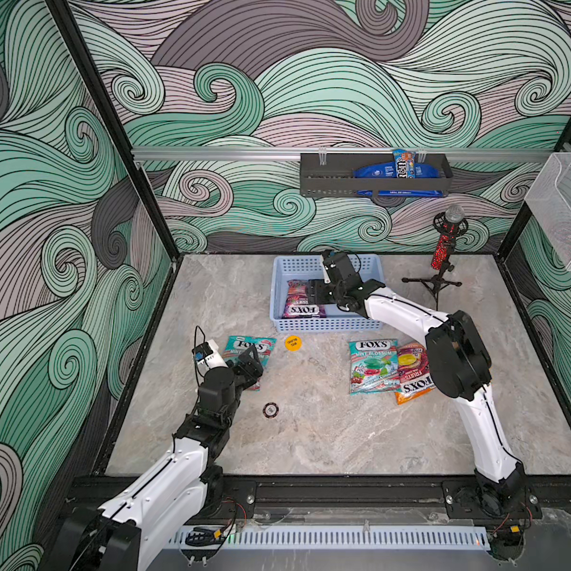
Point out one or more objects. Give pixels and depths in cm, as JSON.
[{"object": "blue package in shelf", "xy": [382, 170], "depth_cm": 94.9}, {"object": "small black ring", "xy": [270, 410], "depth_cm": 87.8}, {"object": "red microphone on tripod", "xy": [448, 225], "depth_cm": 97.7}, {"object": "small snack packet in shelf", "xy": [405, 160], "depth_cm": 92.7}, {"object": "white slotted cable duct", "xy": [182, 538], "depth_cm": 70.7}]
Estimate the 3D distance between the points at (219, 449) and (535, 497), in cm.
67.2
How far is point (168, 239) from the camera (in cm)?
120.4
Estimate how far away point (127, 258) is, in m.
1.001
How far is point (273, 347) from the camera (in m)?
0.992
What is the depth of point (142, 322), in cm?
107.1
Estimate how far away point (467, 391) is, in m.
0.584
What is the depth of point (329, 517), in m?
0.736
